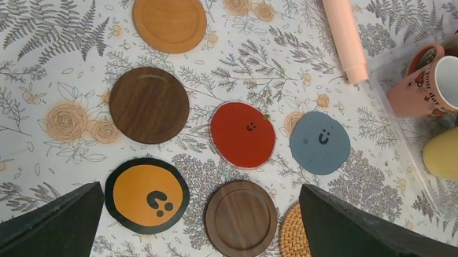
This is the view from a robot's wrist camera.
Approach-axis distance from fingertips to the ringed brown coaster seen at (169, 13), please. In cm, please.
Approx. 30.9cm.
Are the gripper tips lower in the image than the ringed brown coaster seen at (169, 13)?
Yes.
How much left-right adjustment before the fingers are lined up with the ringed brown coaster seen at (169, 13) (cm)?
4.1cm left.
